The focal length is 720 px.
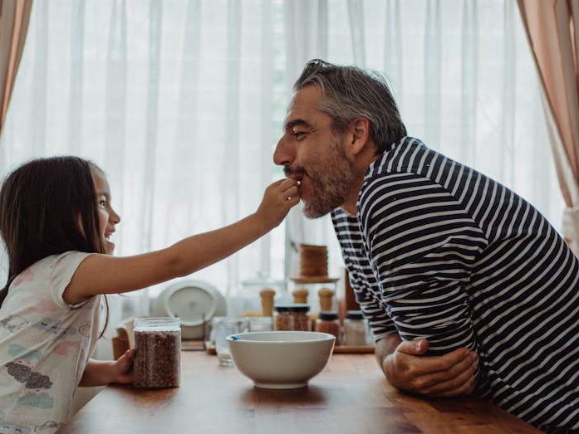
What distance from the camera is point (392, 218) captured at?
1256mm

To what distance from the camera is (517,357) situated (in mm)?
1312

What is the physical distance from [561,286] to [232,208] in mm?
1804

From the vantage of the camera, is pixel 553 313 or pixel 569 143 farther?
pixel 569 143

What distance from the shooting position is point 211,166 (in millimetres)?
2991

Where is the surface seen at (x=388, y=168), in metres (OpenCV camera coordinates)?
(0.18, -0.09, 1.31)

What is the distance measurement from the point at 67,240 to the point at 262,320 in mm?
627

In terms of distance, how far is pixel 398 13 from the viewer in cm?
304

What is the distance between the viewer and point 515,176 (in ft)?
10.1

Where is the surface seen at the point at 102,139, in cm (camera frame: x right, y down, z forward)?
(-77, -32, 297)

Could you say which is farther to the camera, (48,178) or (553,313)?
(48,178)

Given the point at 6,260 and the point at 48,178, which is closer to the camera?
the point at 48,178

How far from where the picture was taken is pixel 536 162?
10.1 ft

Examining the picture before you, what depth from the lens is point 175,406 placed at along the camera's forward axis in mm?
1243

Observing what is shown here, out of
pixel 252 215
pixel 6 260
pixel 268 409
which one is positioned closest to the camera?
pixel 268 409

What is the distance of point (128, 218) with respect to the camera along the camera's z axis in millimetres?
2934

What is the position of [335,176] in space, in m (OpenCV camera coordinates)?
(0.10, -0.09, 1.60)

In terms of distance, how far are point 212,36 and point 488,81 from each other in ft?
3.88

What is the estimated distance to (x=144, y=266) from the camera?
141 centimetres

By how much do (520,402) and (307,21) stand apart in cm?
212

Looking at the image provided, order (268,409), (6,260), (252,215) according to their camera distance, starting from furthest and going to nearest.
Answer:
1. (6,260)
2. (252,215)
3. (268,409)

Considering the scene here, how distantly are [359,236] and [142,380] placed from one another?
1.98 ft

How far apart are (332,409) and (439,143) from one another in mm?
2017
